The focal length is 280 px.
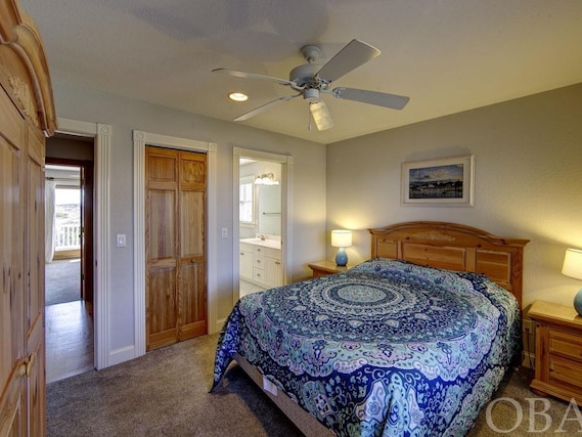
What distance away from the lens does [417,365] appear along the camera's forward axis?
1383 mm

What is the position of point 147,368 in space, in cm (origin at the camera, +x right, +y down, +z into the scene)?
(-128, 136, 261)

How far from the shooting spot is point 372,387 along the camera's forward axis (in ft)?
4.26

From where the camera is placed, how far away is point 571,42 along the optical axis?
1.67 meters

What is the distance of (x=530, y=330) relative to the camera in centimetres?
246

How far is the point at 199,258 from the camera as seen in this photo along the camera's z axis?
3213 millimetres

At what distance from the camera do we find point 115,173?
105 inches

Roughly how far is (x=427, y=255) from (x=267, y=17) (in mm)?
2758

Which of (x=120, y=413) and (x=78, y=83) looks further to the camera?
(x=78, y=83)

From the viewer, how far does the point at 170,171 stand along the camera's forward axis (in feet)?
9.85

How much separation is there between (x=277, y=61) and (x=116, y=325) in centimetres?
271

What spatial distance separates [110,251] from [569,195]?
4.08 m

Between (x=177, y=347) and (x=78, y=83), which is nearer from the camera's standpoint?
(x=78, y=83)

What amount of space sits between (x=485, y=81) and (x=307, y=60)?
58.9 inches

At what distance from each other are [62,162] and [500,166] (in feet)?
17.6

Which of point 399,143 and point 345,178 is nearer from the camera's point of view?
point 399,143

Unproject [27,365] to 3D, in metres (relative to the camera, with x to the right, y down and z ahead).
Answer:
(-0.92, 0.51, 1.03)

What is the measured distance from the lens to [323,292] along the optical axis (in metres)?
2.49

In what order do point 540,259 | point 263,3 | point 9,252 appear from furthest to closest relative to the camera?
1. point 540,259
2. point 263,3
3. point 9,252

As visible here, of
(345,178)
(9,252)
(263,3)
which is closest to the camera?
(9,252)

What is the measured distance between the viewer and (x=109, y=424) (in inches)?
77.1

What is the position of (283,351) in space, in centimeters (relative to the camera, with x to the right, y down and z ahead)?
(-4, 83, 177)

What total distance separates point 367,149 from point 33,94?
3.43 meters
